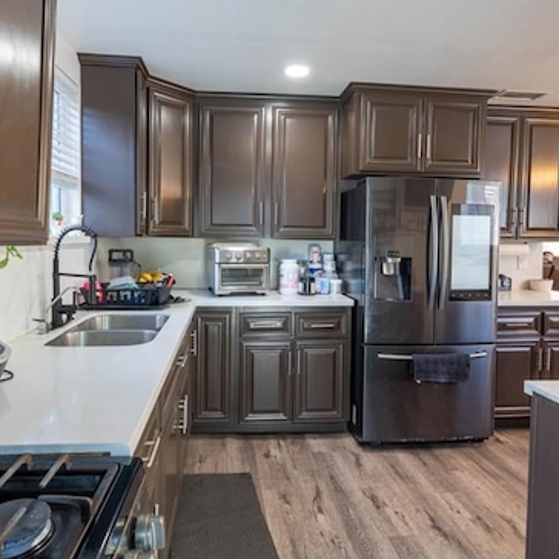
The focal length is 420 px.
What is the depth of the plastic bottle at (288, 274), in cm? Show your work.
Endpoints: (289, 258), (289, 294)
True span ≈ 27.5 cm
Span in the image = 294 − 258 = 36 px
Depth = focal length × true span / span in the image = 420 × 27.5 / 36 = 320.8 cm
